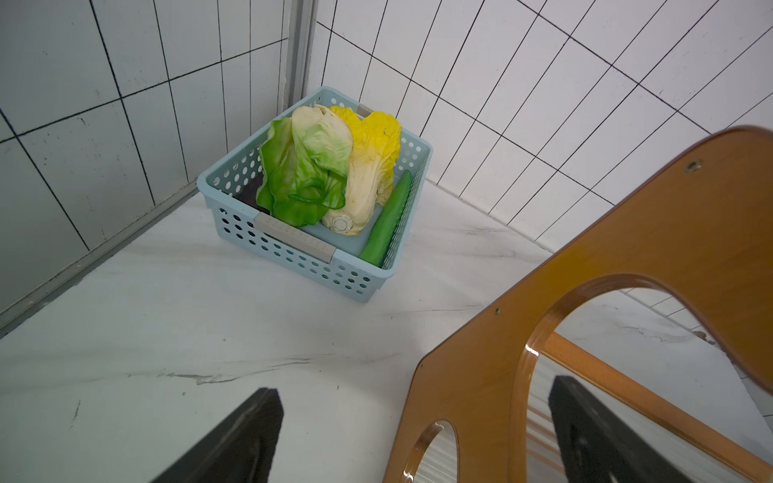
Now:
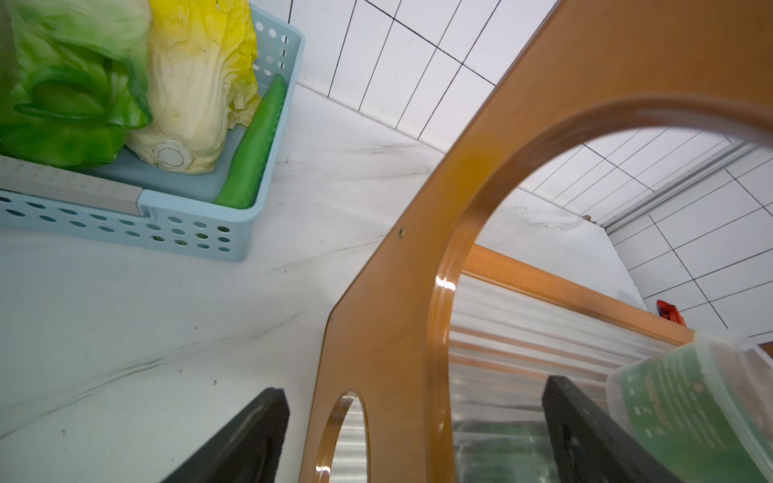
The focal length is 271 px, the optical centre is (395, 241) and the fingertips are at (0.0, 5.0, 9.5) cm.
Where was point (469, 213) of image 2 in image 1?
[551, 311]
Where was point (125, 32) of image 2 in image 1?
[342, 156]
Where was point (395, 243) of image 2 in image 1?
[491, 317]
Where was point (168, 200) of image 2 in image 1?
[345, 256]
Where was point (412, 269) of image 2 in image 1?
[504, 340]
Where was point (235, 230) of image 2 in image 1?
[373, 281]
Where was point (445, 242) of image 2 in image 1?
[529, 324]
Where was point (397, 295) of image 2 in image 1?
[488, 354]
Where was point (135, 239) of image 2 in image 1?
[312, 274]
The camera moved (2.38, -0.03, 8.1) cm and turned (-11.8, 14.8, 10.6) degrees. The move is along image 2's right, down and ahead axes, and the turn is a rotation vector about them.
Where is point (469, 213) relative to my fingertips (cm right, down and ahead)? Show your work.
In image 1: (551, 311)
Lens distortion: small, but non-square pixels can throw off triangulation
Estimated depth ≈ 9.9 cm
Right of the camera = (x - centre x) × depth / focal length = (469 - 395) × 9.9 / 271 = 2.7 cm
Down from the camera = (y - centre y) × depth / focal length = (213 - 241) × 9.9 / 271 = -1.0 cm
Offset = (right, down, depth) - fingertips = (2.7, -1.0, 9.9) - (0.0, 5.0, 9.5) = (2.7, -6.0, 0.4) cm
Between the fingers? no
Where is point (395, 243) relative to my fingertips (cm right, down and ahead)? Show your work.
In image 1: (491, 317)
Lens distortion: small
Corrected for the turn = (491, 317) rotated by (11.8, -14.8, -10.6) degrees = (422, 246)
Disparity in x = 422 - 395 = 27 px
Pixels from centre = 422 - 395 = 27 px
Depth = (focal length × move right - pixels from centre × move ahead) / disparity = (271 × 2.38 - 27 × 8.1) / 27 = (644.98 - 218.7) / 27 = 426.28 / 27 = 15.8 cm
Right of the camera = (x - centre x) × depth / focal length = (395 - 395) × 15.8 / 271 = 0.0 cm
Down from the camera = (y - centre y) × depth / focal length = (243 - 241) × 15.8 / 271 = 0.1 cm
Offset = (right, down, depth) - fingertips = (0.0, 0.1, 15.8) - (0.0, 5.0, 9.5) = (0.0, -4.9, 6.3) cm
Between the fingers? no
